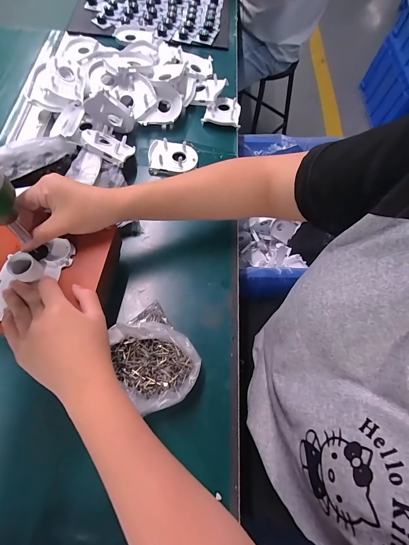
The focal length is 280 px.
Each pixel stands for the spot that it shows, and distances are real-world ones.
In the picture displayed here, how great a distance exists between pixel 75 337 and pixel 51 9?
88.9 cm

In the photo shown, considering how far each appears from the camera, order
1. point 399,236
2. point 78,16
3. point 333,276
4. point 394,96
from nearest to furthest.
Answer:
1. point 399,236
2. point 333,276
3. point 78,16
4. point 394,96

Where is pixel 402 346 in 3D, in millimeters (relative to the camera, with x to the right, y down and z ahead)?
(153, 59, 224)

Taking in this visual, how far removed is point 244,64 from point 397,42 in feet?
2.644

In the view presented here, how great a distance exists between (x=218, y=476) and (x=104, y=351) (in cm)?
19.1

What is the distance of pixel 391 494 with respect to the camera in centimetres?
18.6

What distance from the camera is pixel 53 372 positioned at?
0.230m

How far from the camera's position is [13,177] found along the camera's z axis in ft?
1.308

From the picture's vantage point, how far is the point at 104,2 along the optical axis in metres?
0.632

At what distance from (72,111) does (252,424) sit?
1.887 ft

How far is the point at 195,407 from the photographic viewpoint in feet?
1.075

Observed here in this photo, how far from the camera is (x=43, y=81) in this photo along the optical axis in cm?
45.0

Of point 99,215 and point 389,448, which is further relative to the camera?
point 99,215

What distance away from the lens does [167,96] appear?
19.38 inches

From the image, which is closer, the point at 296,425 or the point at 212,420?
the point at 296,425

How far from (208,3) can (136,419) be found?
87.7cm

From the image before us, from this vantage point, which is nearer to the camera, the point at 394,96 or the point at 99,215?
the point at 99,215

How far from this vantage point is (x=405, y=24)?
1.206 metres

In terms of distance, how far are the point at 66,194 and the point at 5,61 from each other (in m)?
0.589

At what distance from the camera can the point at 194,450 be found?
1.010 feet

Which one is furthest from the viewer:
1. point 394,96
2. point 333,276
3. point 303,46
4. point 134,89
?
point 394,96

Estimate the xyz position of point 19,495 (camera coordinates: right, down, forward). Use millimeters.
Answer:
(-196, 235, 279)

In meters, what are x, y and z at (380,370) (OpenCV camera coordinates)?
(0.145, 0.082, 0.239)
